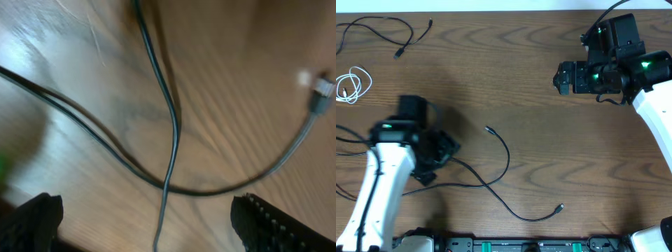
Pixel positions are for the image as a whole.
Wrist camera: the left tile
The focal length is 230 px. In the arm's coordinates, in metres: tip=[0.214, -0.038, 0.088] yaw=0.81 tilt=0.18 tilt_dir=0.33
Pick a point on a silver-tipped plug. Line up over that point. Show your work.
Silver-tipped plug: pixel (322, 92)
Going straight down, the gripper lands at: (127, 103)
Error right in the image ~ 0.167 m
Error up in the image ~ 0.006 m
Image right, in the arm's axes = (cos(yaw), sin(yaw)) = (cos(0.81), sin(0.81)) = (0.689, 0.724)
Image up, in the arm's axes = (-sin(yaw), cos(yaw)) = (-0.724, 0.689)
Move = error right * image right + error up * image up = 0.167 * (0.689, 0.724) + 0.006 * (-0.724, 0.689) = (0.111, 0.125) m
Target = tip + move = (0.214, -0.038) + (0.111, 0.125) = (0.325, 0.087) m
Length of the move = sqrt(0.111**2 + 0.125**2) = 0.167 m
Lined up before moving (within 0.02 m)? 0.167 >= 0.02, so no
